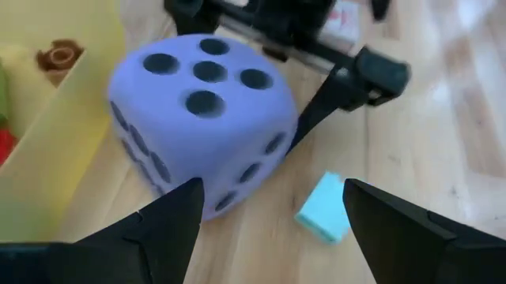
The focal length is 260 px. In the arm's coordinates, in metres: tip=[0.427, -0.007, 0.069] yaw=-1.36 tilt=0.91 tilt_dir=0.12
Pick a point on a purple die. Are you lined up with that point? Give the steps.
Purple die: pixel (202, 105)
Where the gripper would land, going straight down: (256, 230)
Error right in the image ~ -0.035 m
Error up in the image ~ 0.035 m
Image right, in the arm's axes = (cos(yaw), sin(yaw)) = (cos(-1.36), sin(-1.36)) = (0.209, -0.978)
Image up, in the arm's axes = (-sin(yaw), cos(yaw)) = (0.978, 0.209)
Move = error right * image right + error up * image up = -0.035 * (0.209, -0.978) + 0.035 * (0.978, 0.209) = (0.027, 0.042) m
Goal = tip + move = (0.427, -0.007) + (0.027, 0.042) = (0.454, 0.035) m
Distance to move = sqrt(0.027**2 + 0.042**2) = 0.050 m
Lined up (within 0.02 m)? 0.050 >= 0.02, so no
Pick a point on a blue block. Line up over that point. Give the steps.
Blue block: pixel (322, 216)
Where the gripper would land, going straight down: (256, 230)
Error right in the image ~ 0.041 m
Error up in the image ~ 0.007 m
Image right, in the arm's axes = (cos(yaw), sin(yaw)) = (cos(-1.36), sin(-1.36)) = (0.209, -0.978)
Image up, in the arm's axes = (-sin(yaw), cos(yaw)) = (0.978, 0.209)
Move = error right * image right + error up * image up = 0.041 * (0.209, -0.978) + 0.007 * (0.978, 0.209) = (0.015, -0.039) m
Goal = tip + move = (0.427, -0.007) + (0.015, -0.039) = (0.442, -0.046) m
Distance to move = sqrt(0.015**2 + (-0.039)**2) = 0.042 m
Lined up already (within 0.02 m)? 0.042 >= 0.02, so no
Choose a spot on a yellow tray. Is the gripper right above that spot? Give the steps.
Yellow tray: pixel (44, 166)
Where the gripper would land, going straight down: (256, 230)
Error right in the image ~ -0.123 m
Error up in the image ~ 0.020 m
Image right, in the arm's axes = (cos(yaw), sin(yaw)) = (cos(-1.36), sin(-1.36)) = (0.209, -0.978)
Image up, in the arm's axes = (-sin(yaw), cos(yaw)) = (0.978, 0.209)
Move = error right * image right + error up * image up = -0.123 * (0.209, -0.978) + 0.020 * (0.978, 0.209) = (-0.006, 0.124) m
Goal = tip + move = (0.427, -0.007) + (-0.006, 0.124) = (0.421, 0.117) m
Distance to move = sqrt((-0.006)**2 + 0.124**2) = 0.124 m
Lined up (within 0.02 m)? 0.124 >= 0.02, so no
